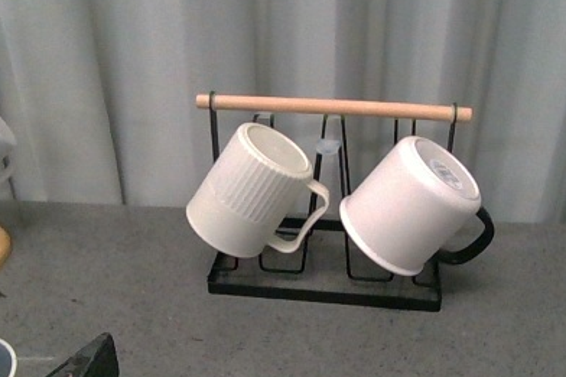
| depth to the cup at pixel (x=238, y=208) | 0.488 metres |
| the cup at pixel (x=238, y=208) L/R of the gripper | left |
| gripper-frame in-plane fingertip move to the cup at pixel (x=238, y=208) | left: 0.057 metres, then down: 0.167 metres |
